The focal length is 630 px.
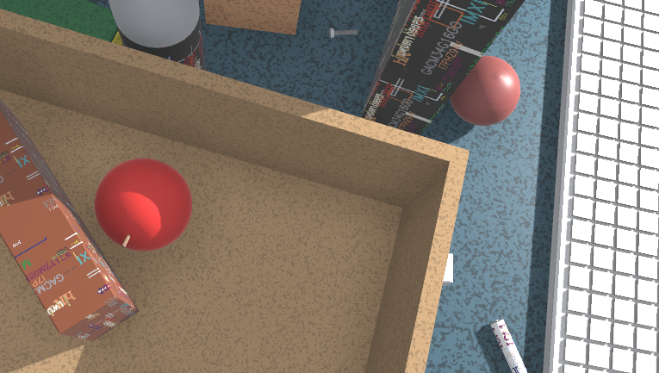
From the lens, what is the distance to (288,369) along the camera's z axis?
1.491 ft

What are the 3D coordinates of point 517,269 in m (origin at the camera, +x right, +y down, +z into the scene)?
(0.151, 0.066, 0.503)

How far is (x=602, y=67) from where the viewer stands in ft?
1.800

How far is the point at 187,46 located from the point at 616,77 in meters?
0.369

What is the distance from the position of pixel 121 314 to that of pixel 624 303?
37.6 centimetres

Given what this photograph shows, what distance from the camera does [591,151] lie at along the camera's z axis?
0.524 m

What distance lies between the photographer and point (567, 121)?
533mm

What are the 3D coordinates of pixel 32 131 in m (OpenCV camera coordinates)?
(-0.226, -0.042, 0.477)

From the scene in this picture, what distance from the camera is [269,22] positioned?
51.8cm

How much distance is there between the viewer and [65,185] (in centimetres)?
46.9

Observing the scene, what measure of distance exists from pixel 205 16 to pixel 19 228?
23.3 cm

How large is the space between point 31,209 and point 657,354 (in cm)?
46.0

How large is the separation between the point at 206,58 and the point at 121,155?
4.20 inches

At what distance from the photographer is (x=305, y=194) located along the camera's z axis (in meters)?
0.493

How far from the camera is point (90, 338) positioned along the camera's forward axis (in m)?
0.426

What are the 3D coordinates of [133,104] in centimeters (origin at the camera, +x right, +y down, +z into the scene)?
(-13.7, -5.7, 44.0)

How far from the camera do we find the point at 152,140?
48.8cm
